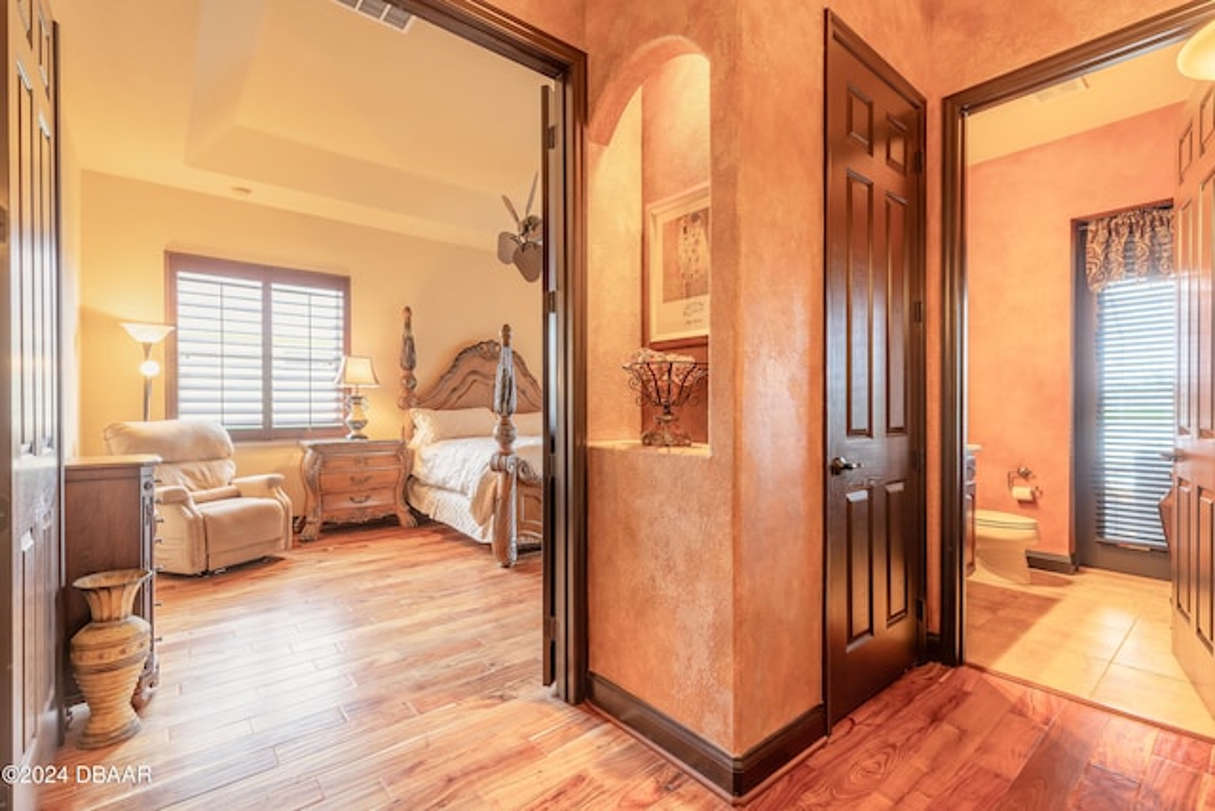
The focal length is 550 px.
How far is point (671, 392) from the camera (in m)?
1.935
